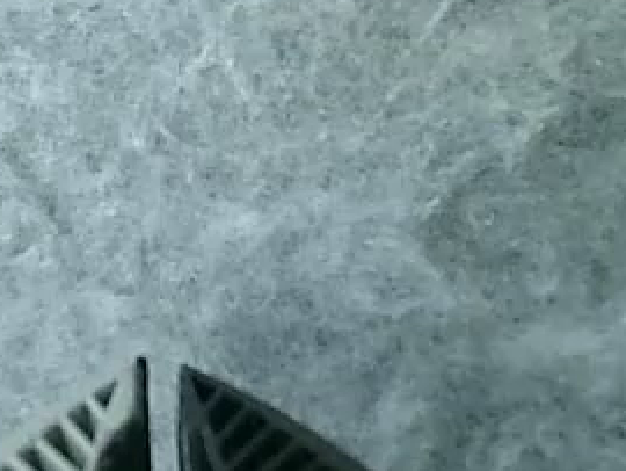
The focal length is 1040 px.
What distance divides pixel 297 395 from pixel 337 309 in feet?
0.049

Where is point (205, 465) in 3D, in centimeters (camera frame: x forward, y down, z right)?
(11.3, 2.5, -1.2)

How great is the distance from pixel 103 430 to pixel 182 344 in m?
0.056

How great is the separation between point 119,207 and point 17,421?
0.126 ft

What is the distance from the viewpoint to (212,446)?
11.1 centimetres

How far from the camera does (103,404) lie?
11.9 cm

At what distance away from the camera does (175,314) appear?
16.8 centimetres

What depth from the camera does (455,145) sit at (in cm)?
17.4

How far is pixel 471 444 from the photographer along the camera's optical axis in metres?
0.158

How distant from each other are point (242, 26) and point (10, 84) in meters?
0.043

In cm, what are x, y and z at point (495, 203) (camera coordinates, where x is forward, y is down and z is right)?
(17.0, -0.5, 2.9)

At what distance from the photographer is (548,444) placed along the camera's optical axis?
15.7 centimetres

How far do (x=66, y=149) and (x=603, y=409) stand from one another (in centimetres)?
9.7

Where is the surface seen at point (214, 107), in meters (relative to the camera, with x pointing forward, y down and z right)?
(0.180, -0.022, -0.017)

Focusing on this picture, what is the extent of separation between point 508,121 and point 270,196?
41 millimetres

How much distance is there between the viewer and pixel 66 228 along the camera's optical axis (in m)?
0.174

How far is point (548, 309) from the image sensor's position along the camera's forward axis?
16.4cm

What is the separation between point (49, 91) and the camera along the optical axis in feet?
0.601
